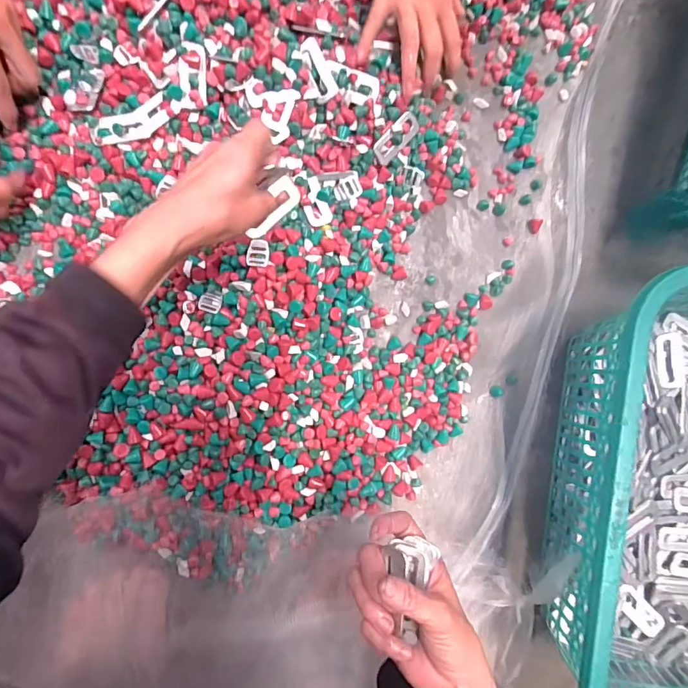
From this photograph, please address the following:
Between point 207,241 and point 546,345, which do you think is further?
point 546,345

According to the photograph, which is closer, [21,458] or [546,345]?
[21,458]

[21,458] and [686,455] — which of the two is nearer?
[21,458]

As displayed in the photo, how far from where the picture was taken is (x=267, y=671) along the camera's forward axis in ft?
1.252

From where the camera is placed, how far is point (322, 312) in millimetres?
466

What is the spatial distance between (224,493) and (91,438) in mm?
142

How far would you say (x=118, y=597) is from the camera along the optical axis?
1.438ft

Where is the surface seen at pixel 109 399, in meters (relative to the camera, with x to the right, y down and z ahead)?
(-0.237, 0.056, 0.447)

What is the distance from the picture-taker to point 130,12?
1.437 ft

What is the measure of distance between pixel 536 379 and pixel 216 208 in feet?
1.371

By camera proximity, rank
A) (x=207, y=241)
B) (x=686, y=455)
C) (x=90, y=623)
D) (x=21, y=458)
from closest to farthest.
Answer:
(x=21, y=458), (x=207, y=241), (x=90, y=623), (x=686, y=455)

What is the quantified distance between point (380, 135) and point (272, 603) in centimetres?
50.6

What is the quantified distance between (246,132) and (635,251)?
0.487m

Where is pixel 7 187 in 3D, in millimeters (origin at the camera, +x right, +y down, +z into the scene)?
(-287, -133, 378)

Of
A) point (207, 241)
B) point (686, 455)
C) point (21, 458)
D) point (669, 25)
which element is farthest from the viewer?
point (669, 25)

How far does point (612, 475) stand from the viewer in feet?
1.278

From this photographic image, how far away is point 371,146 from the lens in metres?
0.477

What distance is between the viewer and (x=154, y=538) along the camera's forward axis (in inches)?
17.55

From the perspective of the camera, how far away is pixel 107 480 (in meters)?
0.445

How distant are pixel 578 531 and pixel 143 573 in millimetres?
452

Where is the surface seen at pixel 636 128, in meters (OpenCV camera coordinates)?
(0.367, -0.270, 0.555)

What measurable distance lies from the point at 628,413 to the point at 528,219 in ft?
0.858

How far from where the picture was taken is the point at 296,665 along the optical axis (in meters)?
0.382
